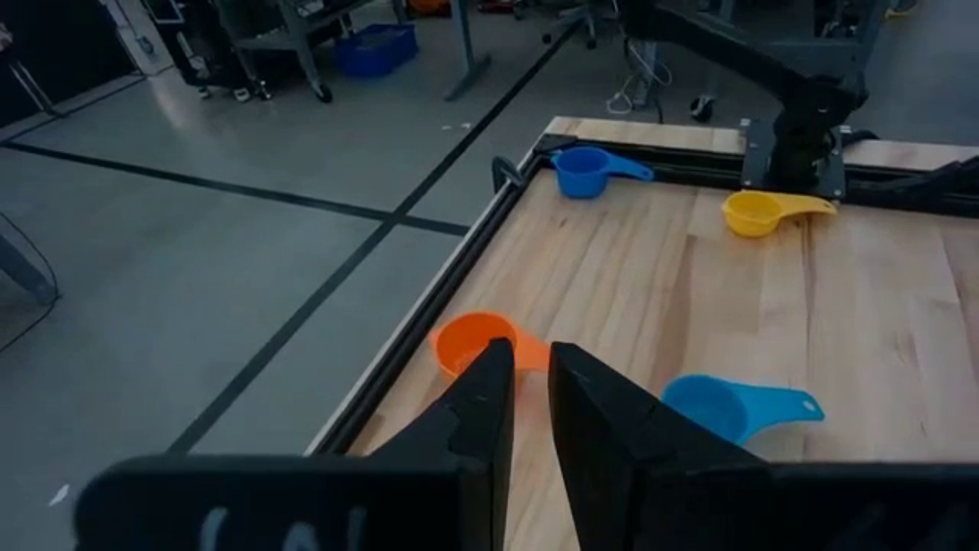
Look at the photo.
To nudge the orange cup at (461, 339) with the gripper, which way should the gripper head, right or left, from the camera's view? Left.
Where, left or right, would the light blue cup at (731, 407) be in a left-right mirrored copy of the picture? Left.
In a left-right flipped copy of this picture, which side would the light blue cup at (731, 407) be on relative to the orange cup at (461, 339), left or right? Left.
